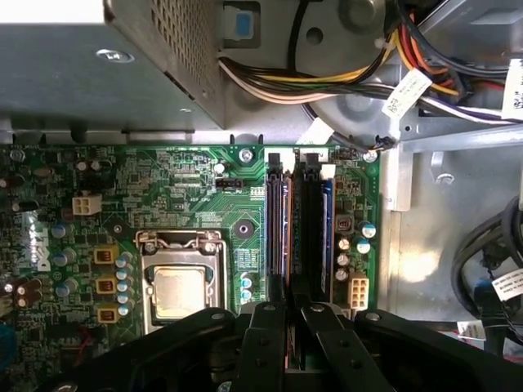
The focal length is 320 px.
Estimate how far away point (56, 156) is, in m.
0.186
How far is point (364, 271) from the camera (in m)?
0.197
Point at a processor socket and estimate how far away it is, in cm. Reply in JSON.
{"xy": [184, 282], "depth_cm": 19.1}
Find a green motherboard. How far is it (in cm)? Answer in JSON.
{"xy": [126, 238], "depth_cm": 19.2}
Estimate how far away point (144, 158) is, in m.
0.188
